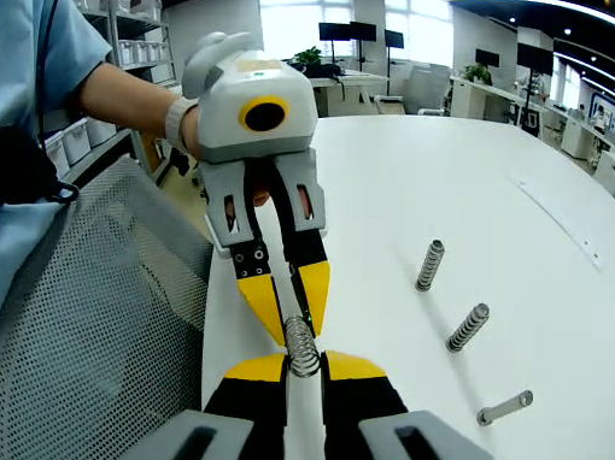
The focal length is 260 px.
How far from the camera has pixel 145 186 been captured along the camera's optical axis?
249mm

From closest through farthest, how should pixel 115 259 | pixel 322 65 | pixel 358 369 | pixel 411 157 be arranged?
pixel 358 369, pixel 115 259, pixel 411 157, pixel 322 65

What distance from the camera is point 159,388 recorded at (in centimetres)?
17.1

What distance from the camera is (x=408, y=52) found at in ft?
12.218

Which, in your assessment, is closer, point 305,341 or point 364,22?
point 305,341

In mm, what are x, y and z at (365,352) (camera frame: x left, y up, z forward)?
(-51, -105, 197)

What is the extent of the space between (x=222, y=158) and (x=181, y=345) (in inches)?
7.89

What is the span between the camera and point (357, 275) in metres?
0.266

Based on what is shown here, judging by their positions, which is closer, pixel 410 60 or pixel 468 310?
pixel 468 310

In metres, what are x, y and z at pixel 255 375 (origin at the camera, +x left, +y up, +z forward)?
(0.019, -0.053, 0.082)

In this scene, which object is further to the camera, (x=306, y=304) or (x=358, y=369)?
(x=306, y=304)

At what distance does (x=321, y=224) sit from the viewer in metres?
0.172

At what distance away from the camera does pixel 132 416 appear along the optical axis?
5.00 inches

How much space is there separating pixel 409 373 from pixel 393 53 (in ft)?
17.063

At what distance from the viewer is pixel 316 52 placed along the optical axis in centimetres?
255.8

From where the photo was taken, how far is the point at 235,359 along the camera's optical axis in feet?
0.649

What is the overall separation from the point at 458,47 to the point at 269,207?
5767 mm

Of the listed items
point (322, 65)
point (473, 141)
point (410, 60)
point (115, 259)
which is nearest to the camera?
point (115, 259)

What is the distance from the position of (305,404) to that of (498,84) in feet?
19.994

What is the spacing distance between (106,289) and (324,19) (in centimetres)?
493.9

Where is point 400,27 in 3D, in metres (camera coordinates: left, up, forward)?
(-1.755, 3.831, 3.409)

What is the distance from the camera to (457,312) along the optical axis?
215mm

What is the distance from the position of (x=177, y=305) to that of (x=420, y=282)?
268 millimetres
